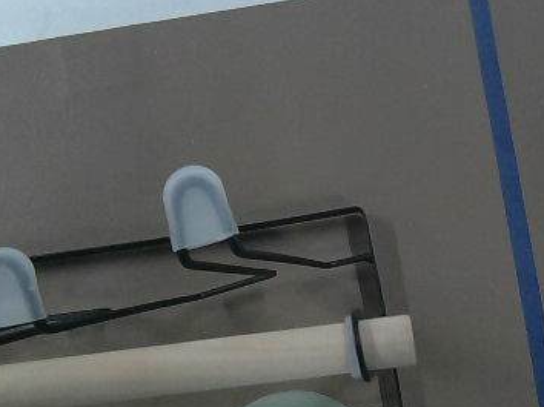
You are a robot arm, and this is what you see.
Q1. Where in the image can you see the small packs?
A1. No small packs in view, so I can't say.

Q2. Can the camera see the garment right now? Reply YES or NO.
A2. NO.

